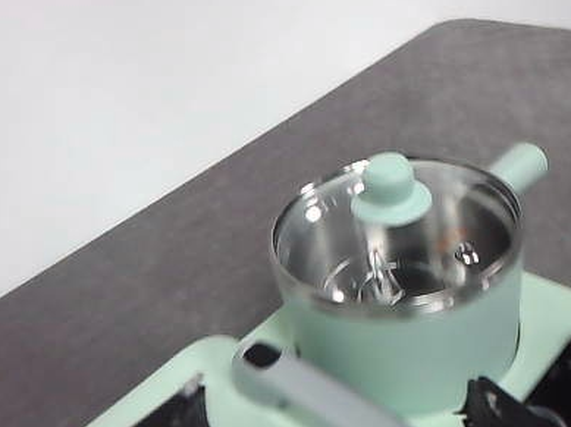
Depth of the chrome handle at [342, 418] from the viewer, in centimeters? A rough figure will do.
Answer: 33 cm
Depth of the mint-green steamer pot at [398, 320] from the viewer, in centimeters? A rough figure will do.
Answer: 36 cm
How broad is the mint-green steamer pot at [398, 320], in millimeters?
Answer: 142 mm
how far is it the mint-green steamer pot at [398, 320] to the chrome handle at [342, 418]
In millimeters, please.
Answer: 61 mm
